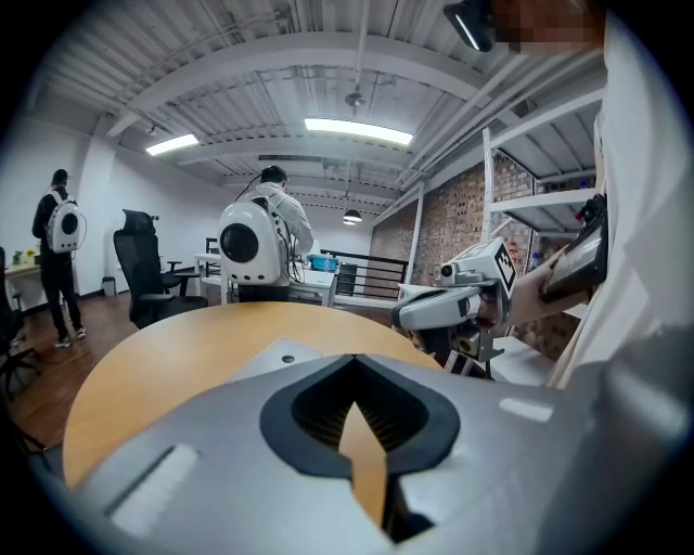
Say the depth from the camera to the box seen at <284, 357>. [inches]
12.6
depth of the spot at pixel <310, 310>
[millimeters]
725
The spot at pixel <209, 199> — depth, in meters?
3.246
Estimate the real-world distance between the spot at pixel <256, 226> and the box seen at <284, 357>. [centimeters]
55.9
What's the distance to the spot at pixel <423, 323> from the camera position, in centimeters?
15.2
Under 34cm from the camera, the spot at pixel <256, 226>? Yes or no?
No
